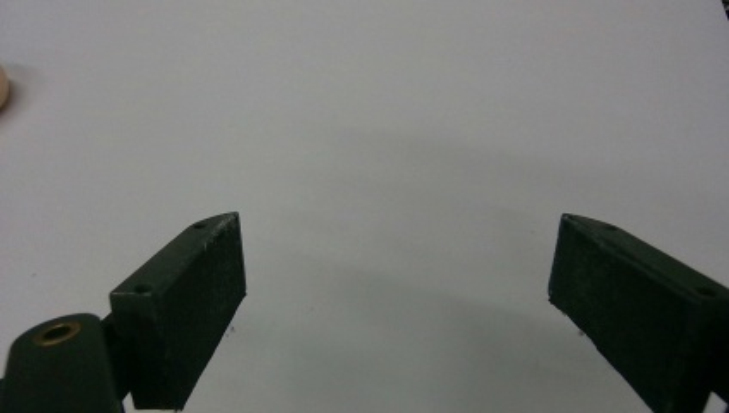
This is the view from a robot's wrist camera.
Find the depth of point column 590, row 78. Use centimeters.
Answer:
about 18.6 cm
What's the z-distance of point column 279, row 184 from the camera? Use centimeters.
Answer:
about 15.9 cm
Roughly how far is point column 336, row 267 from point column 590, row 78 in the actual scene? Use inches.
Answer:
about 6.3 in
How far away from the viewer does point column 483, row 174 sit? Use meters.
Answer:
about 0.157 m
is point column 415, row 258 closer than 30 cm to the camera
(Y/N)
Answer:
Y
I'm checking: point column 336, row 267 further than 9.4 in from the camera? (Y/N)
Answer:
N
